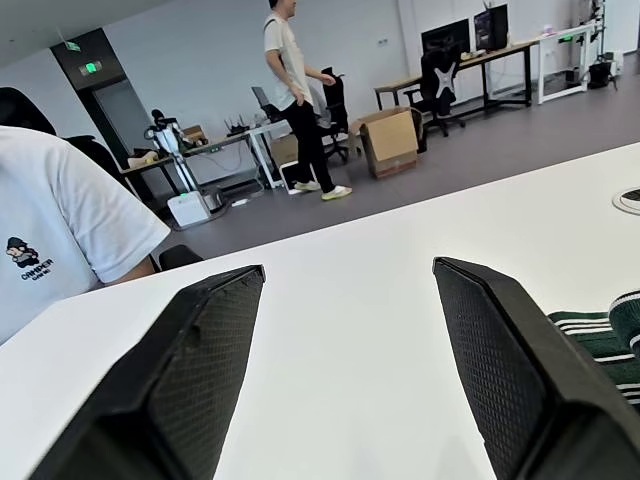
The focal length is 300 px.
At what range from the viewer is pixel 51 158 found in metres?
0.58

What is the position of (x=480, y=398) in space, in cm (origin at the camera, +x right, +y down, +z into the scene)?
(3.4, 3.3, 7.1)

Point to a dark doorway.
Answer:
(124, 109)

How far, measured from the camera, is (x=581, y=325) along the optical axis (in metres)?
0.20

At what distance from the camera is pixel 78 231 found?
62.5 centimetres

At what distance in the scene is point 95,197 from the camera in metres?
0.63

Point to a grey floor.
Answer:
(470, 139)

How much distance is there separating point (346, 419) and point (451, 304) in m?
0.15

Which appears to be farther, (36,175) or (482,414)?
(36,175)

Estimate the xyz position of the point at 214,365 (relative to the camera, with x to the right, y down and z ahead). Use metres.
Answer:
(-0.027, 0.025, 0.069)

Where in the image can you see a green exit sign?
[88,69]

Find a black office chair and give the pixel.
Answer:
[438, 86]

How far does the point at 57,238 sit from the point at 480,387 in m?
0.79

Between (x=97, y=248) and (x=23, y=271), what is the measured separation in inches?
4.89

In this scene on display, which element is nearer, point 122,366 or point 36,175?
point 122,366

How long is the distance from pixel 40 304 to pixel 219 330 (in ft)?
2.54

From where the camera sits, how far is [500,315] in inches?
2.47

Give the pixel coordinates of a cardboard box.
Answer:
[389,141]

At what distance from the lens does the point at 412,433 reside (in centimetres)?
18.1

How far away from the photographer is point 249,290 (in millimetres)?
93

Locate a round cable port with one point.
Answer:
(630,199)

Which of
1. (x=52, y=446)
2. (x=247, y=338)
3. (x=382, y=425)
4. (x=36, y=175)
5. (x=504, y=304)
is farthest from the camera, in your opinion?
(x=36, y=175)

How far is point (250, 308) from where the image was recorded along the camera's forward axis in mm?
92
